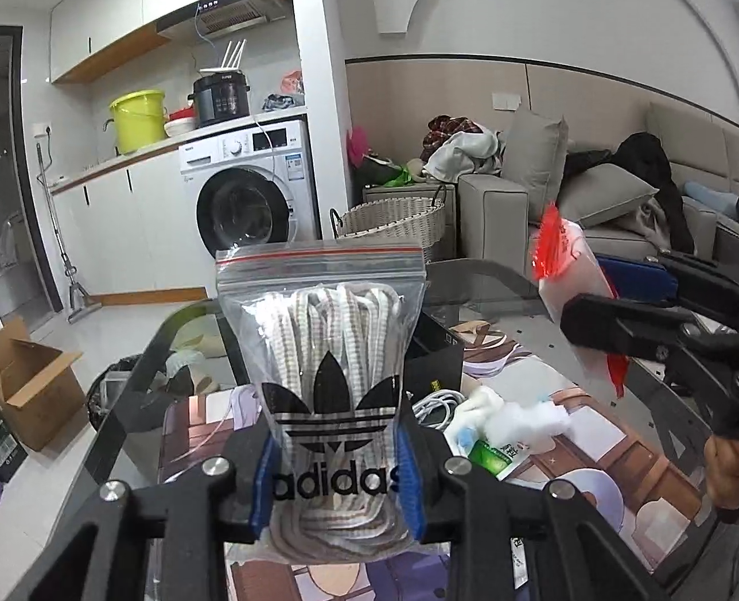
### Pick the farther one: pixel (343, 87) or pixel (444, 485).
pixel (343, 87)

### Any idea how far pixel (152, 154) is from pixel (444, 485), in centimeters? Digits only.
188.9

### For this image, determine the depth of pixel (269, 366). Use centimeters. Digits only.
10.4

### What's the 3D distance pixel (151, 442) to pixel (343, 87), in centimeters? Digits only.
169.5

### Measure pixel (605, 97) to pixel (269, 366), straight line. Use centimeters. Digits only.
240.5

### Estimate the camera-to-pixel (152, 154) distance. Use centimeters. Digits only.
140.9

